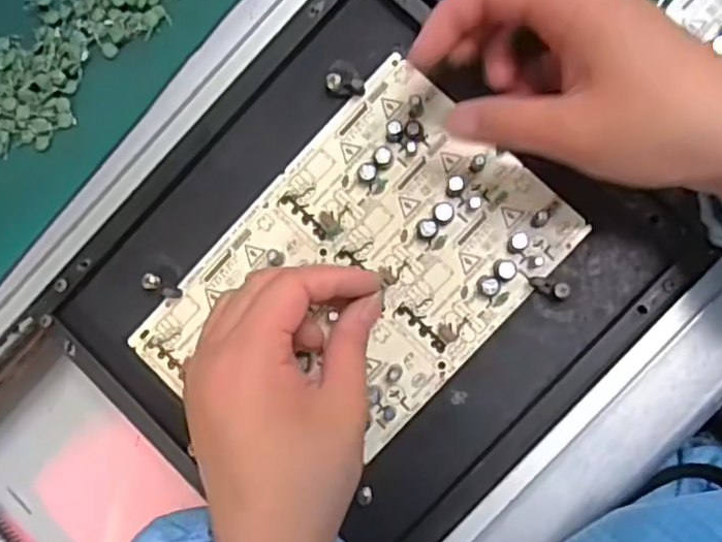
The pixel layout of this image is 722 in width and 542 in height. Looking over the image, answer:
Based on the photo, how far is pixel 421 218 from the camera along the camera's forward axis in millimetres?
357

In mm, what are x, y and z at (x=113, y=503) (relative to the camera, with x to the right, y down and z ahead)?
(-175, 164, 490)

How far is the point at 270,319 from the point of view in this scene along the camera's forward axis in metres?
0.286

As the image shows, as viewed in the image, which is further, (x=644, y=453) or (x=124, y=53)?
(x=124, y=53)

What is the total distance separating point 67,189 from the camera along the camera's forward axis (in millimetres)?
375

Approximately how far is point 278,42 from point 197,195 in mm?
92

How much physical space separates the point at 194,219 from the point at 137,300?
0.053 metres

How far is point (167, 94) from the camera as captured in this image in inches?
14.53

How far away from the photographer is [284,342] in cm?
28.9

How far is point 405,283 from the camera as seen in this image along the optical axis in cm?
35.7

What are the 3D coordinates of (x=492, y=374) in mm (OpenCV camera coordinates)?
(66, 52, 351)

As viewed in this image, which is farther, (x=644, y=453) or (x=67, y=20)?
(x=67, y=20)

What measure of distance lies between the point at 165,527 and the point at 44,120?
222 mm

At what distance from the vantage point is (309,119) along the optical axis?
36.5 cm

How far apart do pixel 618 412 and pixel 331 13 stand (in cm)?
24.7

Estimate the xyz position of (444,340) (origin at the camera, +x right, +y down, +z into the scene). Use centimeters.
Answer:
(4.2, 3.5, 35.3)

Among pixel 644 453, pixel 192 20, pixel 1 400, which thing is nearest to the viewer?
pixel 644 453

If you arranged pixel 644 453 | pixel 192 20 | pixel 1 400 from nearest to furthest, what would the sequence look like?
pixel 644 453, pixel 192 20, pixel 1 400

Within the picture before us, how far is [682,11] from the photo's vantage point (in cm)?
34.3

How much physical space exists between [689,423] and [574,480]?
0.060 meters

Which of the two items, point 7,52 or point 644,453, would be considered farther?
point 7,52

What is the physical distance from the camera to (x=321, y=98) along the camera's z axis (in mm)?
365

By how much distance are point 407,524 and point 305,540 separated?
3.43 inches
